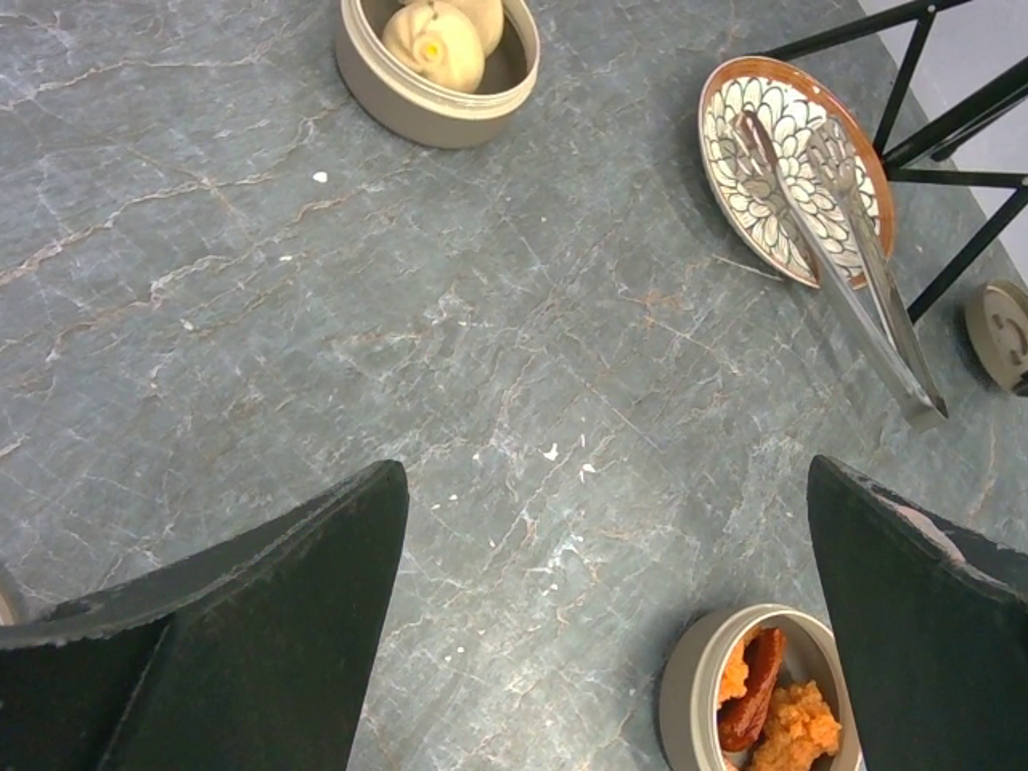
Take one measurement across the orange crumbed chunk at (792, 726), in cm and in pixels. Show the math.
Real size: about 4.3 cm
Edge pixels: (765, 726), (840, 726)
Size in the image = 840 - 765 = 75 px
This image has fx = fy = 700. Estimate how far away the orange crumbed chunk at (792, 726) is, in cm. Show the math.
Depth = focal length * real size / size in the image = 700 * 4.3 / 75 = 40.1 cm
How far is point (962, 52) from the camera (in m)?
0.724
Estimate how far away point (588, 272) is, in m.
0.461
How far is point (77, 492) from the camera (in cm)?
29.3
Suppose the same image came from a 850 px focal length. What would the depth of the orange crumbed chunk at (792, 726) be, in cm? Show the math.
Depth = focal length * real size / size in the image = 850 * 4.3 / 75 = 48.7 cm
